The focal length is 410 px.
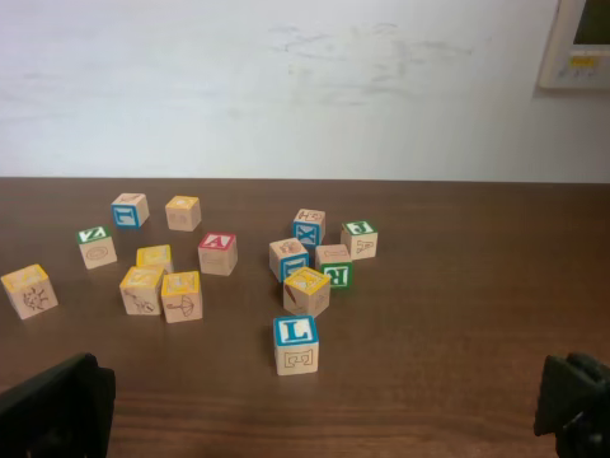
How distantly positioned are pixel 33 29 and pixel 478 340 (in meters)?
0.634

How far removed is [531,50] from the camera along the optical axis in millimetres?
544

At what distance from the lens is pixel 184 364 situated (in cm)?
31.5

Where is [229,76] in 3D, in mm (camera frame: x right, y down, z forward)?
(-103, -207, 559)

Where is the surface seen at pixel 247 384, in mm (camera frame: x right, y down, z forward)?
(-42, 113, 300)

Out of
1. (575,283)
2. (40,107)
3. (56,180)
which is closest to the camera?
(575,283)

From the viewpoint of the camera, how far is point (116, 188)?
23.41 inches

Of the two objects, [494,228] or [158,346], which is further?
[494,228]

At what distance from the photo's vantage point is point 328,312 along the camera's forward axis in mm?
369

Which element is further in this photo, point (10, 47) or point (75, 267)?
point (10, 47)

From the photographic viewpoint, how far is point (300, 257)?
0.397 m

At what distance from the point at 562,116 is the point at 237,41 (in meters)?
0.471

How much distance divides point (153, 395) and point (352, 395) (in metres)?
0.141

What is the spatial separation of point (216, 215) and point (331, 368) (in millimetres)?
281

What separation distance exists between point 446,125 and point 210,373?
47.4 centimetres

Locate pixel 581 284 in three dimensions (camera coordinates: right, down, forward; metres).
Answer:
(0.278, 0.056, 0.412)

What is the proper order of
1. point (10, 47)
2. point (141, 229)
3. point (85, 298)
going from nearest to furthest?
point (85, 298), point (141, 229), point (10, 47)

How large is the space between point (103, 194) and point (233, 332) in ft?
1.144

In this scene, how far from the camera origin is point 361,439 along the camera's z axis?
0.263 meters

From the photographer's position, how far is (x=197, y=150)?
61.0cm

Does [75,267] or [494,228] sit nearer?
[75,267]

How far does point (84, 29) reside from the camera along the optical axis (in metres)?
0.528

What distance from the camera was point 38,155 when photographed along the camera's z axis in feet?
2.007
